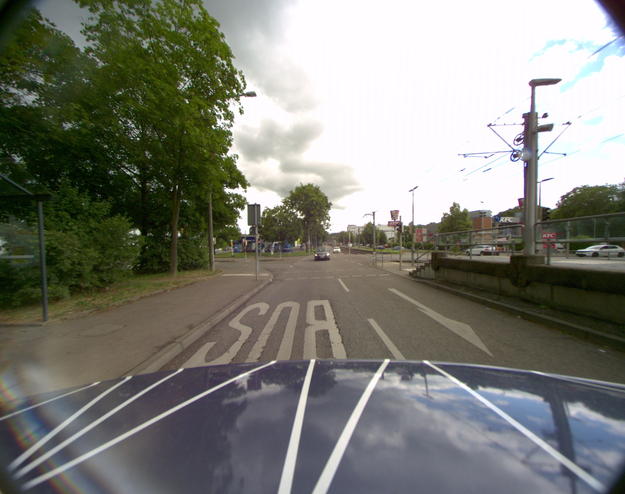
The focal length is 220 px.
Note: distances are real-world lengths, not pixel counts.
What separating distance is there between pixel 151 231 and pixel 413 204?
1740 centimetres

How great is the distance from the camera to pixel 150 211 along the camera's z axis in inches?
515

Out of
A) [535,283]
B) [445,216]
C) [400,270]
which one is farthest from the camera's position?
[445,216]

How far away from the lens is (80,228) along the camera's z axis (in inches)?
263

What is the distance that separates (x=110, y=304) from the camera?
5.85m

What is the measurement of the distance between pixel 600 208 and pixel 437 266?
320ft

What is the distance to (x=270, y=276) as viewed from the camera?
13.1 metres

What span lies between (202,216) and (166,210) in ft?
9.22

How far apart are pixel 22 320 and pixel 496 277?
10.8m

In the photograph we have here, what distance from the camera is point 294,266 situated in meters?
19.2

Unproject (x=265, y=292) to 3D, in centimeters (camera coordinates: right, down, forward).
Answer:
(-186, 179, 872)

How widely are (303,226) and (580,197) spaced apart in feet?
275

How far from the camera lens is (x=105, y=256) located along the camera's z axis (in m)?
6.47

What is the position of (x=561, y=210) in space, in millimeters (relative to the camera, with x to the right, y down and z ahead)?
(89967, -13358, 79069)

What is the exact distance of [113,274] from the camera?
6.97 metres

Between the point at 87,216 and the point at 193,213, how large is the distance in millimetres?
7257

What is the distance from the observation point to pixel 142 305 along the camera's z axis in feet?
20.4

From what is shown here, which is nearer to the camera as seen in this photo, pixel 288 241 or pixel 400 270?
pixel 400 270

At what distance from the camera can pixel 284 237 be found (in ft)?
140

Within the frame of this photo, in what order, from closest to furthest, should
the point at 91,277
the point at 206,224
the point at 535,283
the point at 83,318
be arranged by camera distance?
the point at 535,283 → the point at 83,318 → the point at 91,277 → the point at 206,224

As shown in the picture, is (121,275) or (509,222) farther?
(509,222)

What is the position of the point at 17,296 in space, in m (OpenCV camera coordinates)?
(-7.34, 1.24, 5.51)

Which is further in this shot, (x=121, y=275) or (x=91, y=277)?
(x=121, y=275)
